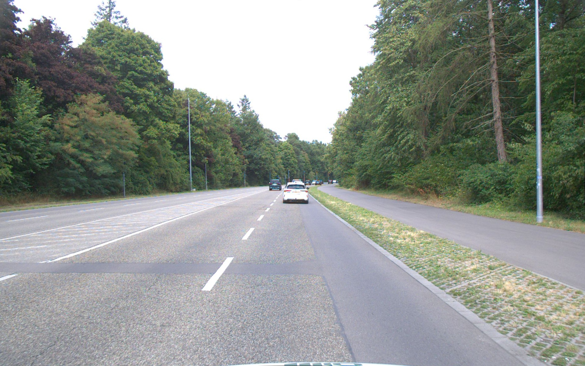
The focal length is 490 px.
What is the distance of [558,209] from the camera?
1863 cm

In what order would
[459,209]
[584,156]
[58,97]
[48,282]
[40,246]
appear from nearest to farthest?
[48,282], [40,246], [584,156], [459,209], [58,97]

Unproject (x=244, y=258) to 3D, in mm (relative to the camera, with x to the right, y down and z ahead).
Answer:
(-1064, 1487, 9851)

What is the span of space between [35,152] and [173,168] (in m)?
31.9

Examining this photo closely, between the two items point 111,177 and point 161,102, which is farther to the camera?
point 161,102

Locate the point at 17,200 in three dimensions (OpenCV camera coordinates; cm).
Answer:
(-1901, 133, 3345)

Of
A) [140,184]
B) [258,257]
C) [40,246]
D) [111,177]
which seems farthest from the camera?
[140,184]

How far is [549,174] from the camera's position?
17441mm

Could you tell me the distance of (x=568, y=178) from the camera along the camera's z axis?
53.2 ft

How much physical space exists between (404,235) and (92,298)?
9.21m

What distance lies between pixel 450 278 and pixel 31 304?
6095 mm

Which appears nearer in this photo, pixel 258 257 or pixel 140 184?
pixel 258 257

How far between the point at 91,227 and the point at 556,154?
16.3m

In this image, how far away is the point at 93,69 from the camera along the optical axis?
1888 inches

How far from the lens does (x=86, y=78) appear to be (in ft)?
143

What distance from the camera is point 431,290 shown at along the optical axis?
707 centimetres

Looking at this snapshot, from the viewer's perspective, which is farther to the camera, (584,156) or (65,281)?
(584,156)

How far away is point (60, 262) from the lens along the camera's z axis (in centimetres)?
928

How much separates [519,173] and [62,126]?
3265 centimetres

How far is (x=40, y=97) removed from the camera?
119ft

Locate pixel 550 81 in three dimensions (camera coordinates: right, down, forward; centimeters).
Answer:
(1419, -525, 2754)

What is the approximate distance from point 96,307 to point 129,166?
49219mm

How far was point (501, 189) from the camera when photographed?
23.5 meters
